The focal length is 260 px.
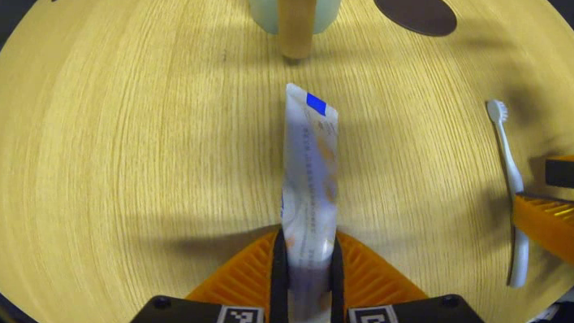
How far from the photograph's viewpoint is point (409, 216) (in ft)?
0.474

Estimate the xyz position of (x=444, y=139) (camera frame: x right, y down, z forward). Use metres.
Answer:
(0.107, -0.015, 0.153)

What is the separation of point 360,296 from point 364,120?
0.117m

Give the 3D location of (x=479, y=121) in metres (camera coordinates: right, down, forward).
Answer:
(0.145, -0.031, 0.155)

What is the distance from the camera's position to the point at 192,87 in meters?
0.166

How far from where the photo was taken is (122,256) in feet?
0.467

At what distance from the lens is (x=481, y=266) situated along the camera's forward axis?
0.446 feet

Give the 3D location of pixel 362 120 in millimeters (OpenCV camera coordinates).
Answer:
(48, -30, 158)

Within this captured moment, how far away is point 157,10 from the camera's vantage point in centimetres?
18.5

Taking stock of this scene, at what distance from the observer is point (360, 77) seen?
0.164 m

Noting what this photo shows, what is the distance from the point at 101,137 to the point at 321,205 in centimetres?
16.5

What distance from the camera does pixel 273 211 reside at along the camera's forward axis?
148 millimetres

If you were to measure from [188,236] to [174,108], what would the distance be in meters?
0.095

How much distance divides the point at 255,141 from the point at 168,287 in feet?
0.413

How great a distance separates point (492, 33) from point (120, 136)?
35.7 centimetres

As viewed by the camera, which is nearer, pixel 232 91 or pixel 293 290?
pixel 293 290

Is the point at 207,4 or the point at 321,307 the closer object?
the point at 321,307

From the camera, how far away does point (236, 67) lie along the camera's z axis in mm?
169

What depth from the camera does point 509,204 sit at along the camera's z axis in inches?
5.64

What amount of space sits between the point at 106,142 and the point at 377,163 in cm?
18.9

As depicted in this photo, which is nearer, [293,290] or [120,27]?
[293,290]
